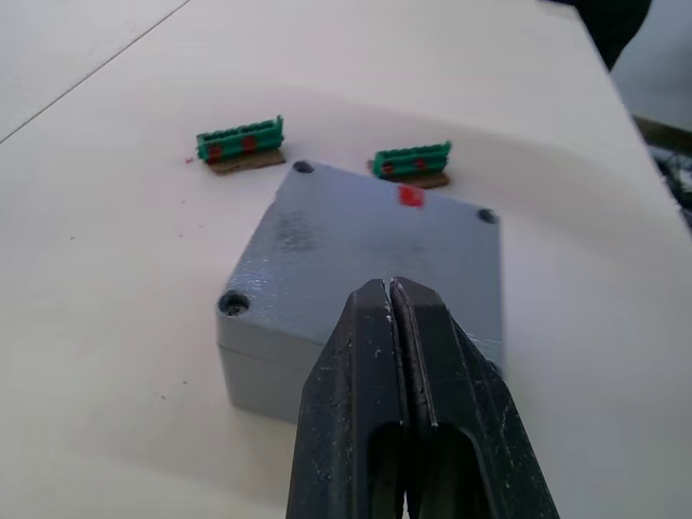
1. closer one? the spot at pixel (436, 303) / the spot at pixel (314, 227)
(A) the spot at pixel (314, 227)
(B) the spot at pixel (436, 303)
B
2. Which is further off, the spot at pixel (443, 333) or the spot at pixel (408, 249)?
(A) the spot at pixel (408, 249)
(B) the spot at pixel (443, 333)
A
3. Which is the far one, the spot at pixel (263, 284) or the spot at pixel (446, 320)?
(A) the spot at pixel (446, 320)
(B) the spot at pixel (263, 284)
B
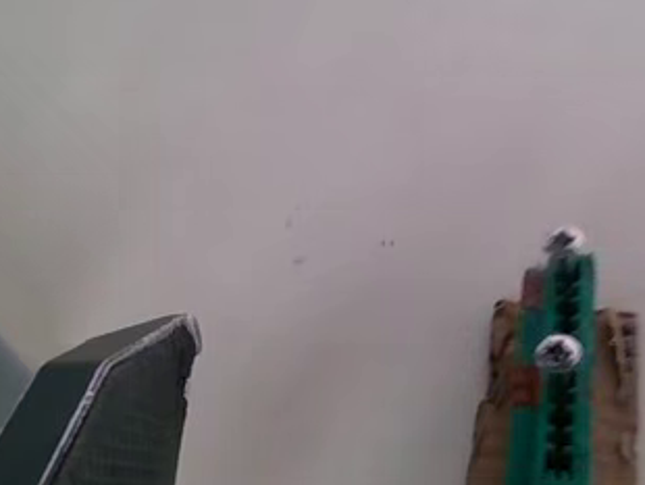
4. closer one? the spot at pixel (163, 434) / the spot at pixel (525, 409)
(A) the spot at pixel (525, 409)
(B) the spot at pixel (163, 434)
B
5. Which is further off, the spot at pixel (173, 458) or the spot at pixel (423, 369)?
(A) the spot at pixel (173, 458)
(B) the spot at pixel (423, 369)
B
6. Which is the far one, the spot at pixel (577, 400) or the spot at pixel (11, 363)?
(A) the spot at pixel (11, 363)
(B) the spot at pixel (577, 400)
A
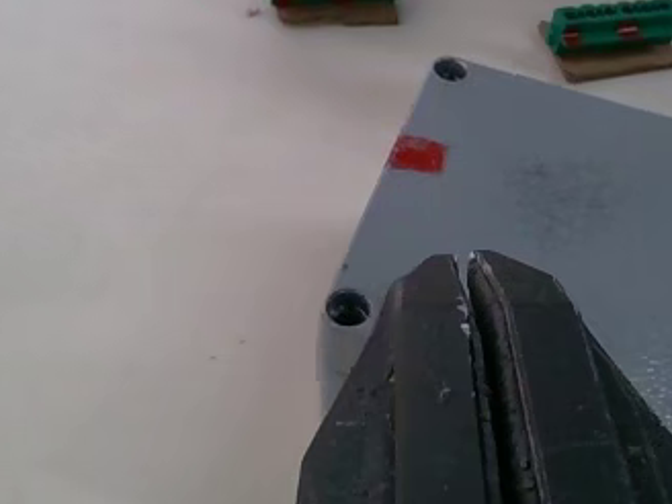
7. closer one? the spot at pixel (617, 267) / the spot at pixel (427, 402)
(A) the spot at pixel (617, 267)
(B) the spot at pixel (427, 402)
B
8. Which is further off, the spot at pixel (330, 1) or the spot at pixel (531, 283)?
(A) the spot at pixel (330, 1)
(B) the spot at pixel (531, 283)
A
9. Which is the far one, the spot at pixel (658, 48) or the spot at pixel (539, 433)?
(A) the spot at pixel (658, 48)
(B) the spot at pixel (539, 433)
A
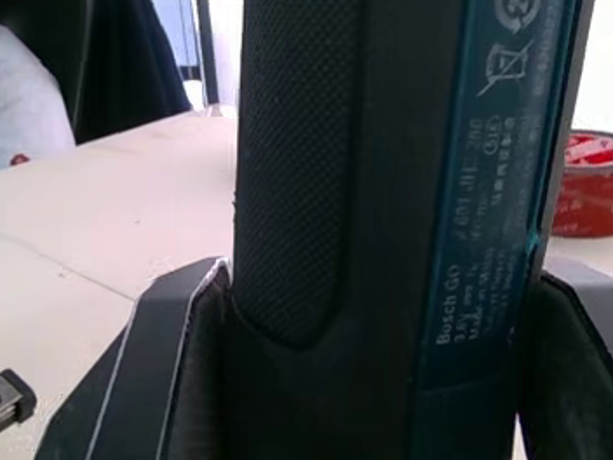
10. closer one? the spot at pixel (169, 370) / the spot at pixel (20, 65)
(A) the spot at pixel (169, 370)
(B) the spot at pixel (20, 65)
A
